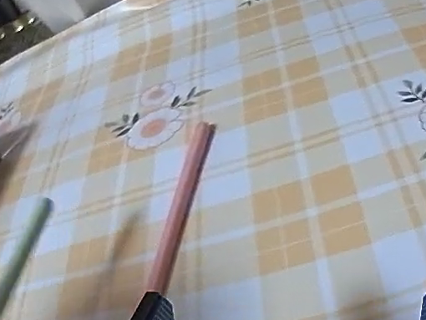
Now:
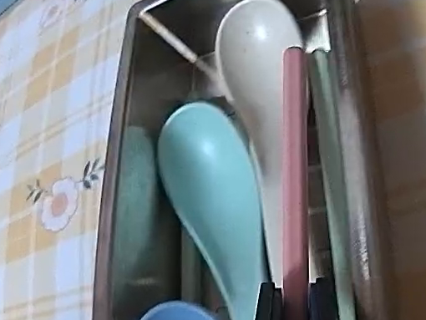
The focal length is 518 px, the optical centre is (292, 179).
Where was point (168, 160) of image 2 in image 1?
out of view
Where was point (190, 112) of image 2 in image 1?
out of view
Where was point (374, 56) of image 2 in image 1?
out of view
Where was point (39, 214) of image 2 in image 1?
out of view
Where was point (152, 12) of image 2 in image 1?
out of view
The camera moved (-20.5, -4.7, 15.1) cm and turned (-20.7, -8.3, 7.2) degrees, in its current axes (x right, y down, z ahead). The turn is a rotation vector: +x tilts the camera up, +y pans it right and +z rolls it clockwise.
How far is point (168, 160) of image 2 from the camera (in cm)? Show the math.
Same point in image 1: out of view, so can't triangulate
Depth by eye ≈ 19.3 cm
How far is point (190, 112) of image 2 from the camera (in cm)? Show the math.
Same point in image 1: out of view, so can't triangulate
Depth by eye ≈ 19.2 cm
